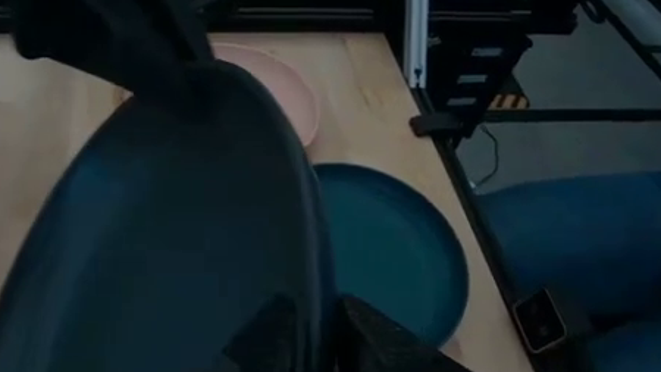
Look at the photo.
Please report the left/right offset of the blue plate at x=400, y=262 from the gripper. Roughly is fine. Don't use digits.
right ninety-seven millimetres
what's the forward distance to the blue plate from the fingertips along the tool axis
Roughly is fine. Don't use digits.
two hundred ninety-five millimetres
